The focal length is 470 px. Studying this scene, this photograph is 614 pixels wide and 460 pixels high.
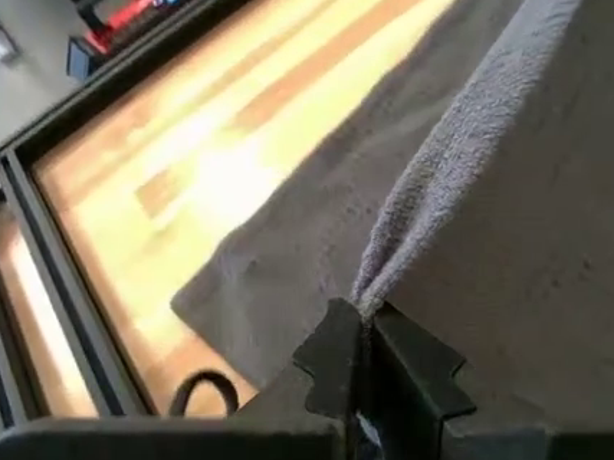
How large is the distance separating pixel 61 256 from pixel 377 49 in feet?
0.867

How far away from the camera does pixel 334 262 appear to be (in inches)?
10.49

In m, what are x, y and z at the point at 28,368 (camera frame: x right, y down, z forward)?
(-0.173, 0.086, 0.289)

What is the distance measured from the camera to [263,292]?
27.1 centimetres

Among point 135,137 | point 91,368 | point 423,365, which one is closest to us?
point 423,365

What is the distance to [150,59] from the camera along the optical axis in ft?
1.360

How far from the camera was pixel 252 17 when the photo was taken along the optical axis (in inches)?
16.08

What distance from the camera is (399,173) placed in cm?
28.2

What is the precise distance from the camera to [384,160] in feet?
0.952

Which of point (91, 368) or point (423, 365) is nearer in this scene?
point (423, 365)

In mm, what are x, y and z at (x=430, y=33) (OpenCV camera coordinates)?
(88, -139, 330)

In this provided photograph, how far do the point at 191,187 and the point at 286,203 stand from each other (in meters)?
0.077

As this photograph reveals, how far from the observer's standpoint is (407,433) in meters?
0.070

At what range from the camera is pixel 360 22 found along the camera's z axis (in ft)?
1.183

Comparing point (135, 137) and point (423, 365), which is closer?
point (423, 365)

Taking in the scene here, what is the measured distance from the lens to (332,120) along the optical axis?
0.320 meters

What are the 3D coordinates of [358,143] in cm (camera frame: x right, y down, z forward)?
(3.4, -5.6, 30.3)

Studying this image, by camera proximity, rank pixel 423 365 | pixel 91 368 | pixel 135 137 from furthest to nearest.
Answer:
pixel 135 137, pixel 91 368, pixel 423 365

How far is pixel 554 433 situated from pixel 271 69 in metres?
0.363

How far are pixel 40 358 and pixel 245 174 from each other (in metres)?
0.175

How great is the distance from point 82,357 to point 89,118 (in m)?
0.232

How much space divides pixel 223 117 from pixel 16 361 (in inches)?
8.48

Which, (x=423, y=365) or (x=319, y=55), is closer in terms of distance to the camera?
(x=423, y=365)
